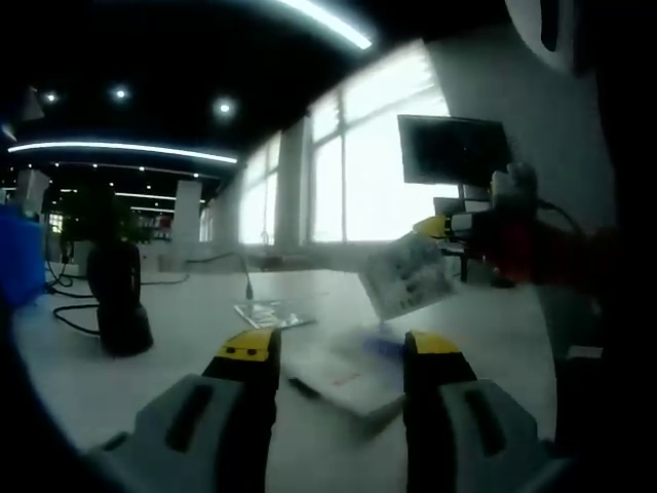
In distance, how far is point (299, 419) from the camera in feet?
0.46

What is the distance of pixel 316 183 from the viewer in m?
2.45

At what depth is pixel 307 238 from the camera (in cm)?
254.8

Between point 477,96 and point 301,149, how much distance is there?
2.13 meters

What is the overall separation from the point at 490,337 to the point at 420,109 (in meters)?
1.72

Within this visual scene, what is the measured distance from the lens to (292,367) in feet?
0.74

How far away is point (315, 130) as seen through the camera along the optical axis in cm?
245.3

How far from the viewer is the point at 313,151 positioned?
8.170 ft

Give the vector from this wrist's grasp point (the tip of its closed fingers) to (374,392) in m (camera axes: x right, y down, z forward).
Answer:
(0.040, 0.092, 0.048)

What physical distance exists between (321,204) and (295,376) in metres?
2.25

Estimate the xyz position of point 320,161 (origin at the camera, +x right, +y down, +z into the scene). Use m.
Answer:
(-0.161, -0.941, 2.384)

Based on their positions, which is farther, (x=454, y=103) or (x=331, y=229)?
(x=331, y=229)

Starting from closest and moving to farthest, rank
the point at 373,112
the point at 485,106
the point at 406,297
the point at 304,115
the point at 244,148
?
the point at 406,297, the point at 485,106, the point at 373,112, the point at 304,115, the point at 244,148

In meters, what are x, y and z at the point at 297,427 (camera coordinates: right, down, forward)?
(-0.031, 0.149, 0.129)

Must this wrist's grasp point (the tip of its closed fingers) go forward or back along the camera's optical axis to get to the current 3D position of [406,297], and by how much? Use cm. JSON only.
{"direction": "forward", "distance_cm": 16.7}

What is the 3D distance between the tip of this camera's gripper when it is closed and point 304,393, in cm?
11.7

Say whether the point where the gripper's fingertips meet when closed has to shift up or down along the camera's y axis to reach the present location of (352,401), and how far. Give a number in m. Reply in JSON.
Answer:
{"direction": "down", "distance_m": 0.091}

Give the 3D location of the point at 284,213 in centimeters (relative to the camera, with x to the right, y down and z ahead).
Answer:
(-66.0, -40.7, 282.2)

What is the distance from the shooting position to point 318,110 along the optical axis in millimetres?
2402

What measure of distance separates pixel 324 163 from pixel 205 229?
14.651 feet

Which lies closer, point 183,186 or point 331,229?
point 331,229

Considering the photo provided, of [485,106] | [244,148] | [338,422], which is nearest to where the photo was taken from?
[338,422]

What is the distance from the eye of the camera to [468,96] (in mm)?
1070

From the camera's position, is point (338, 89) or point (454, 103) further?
point (338, 89)

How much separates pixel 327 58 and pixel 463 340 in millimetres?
2873

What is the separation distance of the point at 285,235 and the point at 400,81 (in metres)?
2.24

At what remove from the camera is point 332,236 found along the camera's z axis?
7.287 feet
